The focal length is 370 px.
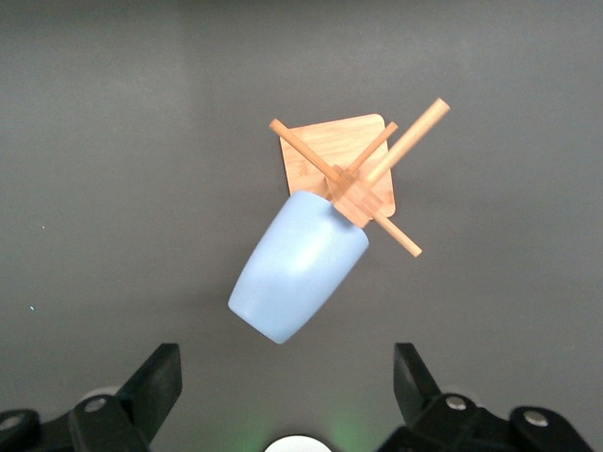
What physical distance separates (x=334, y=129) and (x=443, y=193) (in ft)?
0.66

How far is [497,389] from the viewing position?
0.65m

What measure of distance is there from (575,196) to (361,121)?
36.4 cm

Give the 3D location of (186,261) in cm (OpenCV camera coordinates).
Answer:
(-20.0, 5.7, 61.7)

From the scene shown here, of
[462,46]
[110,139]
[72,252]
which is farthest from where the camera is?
[72,252]

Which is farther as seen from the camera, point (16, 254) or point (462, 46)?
point (16, 254)

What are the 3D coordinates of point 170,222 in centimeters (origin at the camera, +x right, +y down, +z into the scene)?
(-22.3, -0.8, 60.5)

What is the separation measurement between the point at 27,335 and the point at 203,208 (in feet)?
1.33

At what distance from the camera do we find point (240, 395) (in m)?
0.66

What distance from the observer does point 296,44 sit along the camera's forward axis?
1.797 ft

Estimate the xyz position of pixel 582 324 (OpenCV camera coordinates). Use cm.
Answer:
(47.6, 16.6, 61.7)

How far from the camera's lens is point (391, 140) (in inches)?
22.38

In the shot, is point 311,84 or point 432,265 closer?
point 311,84

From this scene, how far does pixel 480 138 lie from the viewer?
56.6 cm

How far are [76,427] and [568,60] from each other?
0.70 m

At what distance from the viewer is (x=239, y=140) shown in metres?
0.58

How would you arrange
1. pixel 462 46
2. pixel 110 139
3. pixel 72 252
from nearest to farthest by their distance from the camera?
pixel 462 46, pixel 110 139, pixel 72 252

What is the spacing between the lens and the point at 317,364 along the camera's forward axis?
2.122 feet

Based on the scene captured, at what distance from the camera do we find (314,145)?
0.56 m

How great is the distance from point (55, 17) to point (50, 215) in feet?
1.01

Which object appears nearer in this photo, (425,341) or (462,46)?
(462,46)

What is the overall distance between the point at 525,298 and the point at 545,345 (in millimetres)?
97

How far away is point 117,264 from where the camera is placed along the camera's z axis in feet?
2.04
